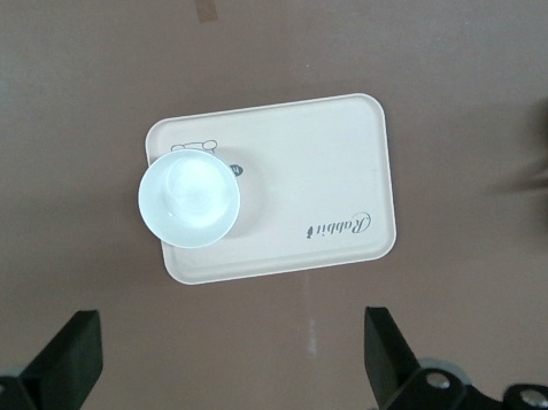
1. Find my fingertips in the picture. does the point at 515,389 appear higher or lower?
lower
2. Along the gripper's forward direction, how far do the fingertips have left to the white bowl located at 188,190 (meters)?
0.396
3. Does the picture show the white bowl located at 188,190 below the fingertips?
no
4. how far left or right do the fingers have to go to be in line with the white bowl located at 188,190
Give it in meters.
0.084 to the left
